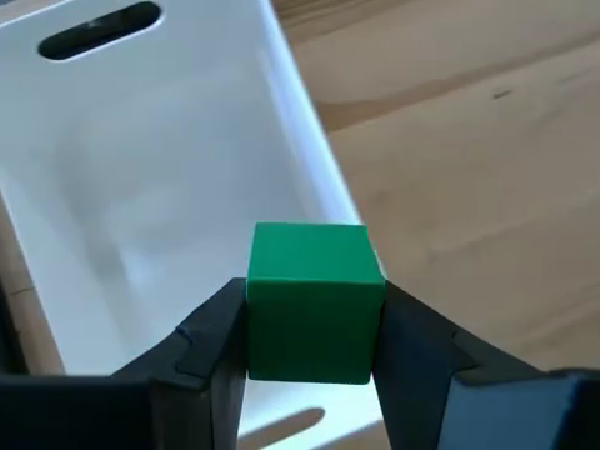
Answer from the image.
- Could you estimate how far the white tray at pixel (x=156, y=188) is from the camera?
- 22.9 cm
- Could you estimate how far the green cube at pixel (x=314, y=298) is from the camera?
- 8.8 cm
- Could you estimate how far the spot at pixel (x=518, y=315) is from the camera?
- 24.2 cm
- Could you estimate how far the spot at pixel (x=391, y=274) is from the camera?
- 23.7 cm
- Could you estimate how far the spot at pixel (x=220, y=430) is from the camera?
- 6.7 cm
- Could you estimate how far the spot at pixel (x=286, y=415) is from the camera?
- 22.1 cm
